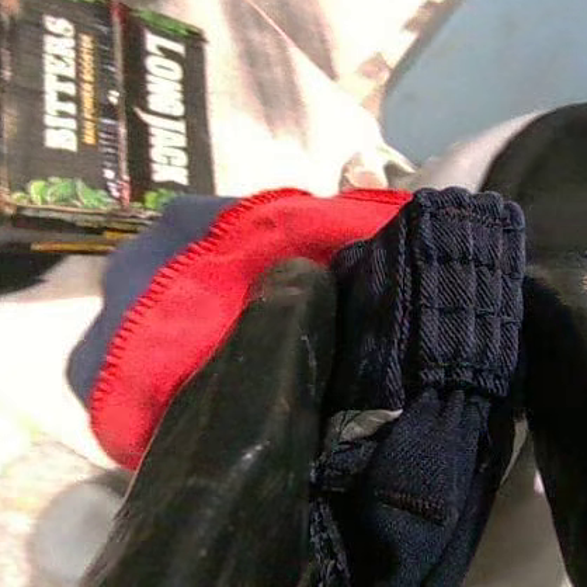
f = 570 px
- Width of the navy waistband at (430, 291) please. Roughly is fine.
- 3 centimetres
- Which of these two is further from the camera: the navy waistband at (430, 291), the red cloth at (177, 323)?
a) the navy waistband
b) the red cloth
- b)
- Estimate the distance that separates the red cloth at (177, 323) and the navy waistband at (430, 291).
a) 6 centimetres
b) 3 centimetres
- a)
